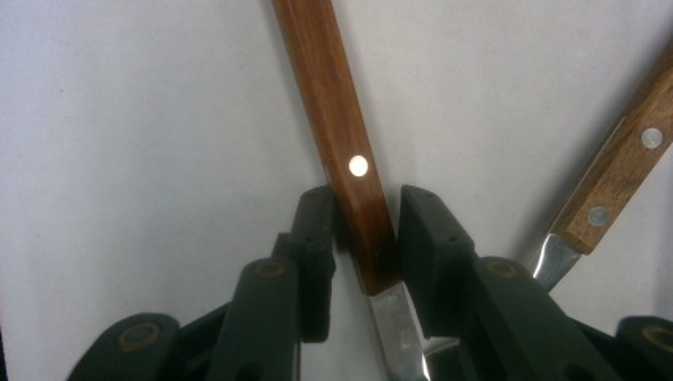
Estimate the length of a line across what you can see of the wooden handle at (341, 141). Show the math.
Physical size ≈ 1.2 cm
Opposite edges: (320, 148), (365, 135)
Apparent size = √((365 − 320)² + (148 − 135)²) = 47 px
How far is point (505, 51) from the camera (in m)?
0.106
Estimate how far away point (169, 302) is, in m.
0.113
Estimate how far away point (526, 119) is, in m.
0.109
